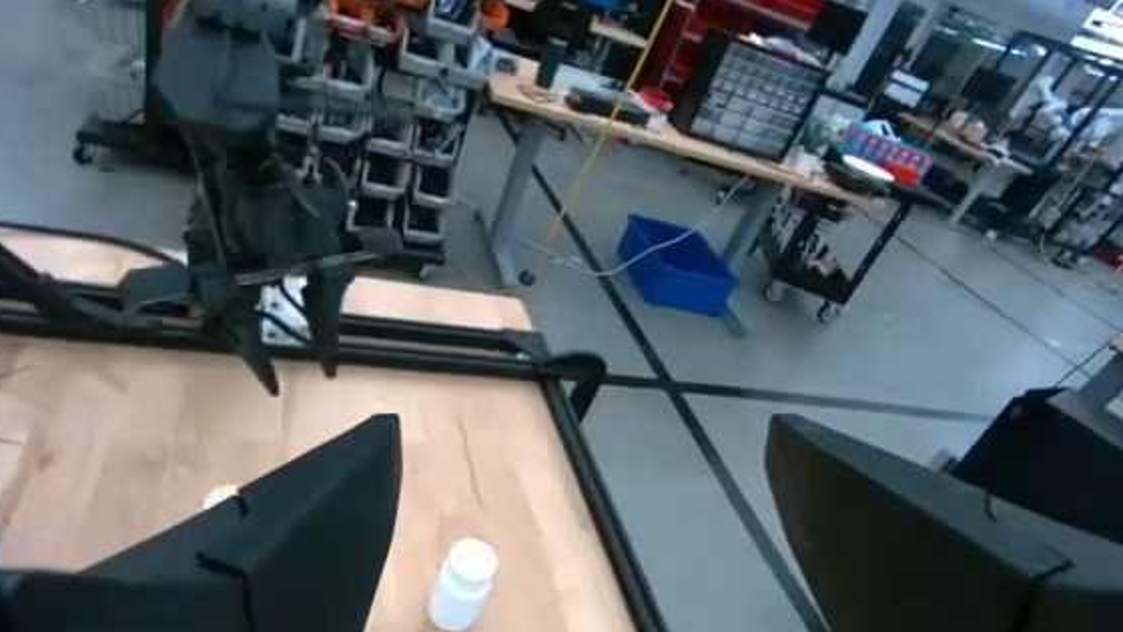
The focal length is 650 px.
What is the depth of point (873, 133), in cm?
287.4
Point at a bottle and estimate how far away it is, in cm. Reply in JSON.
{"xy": [464, 584], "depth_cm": 48.2}
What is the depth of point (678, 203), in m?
3.989
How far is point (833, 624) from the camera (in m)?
0.088
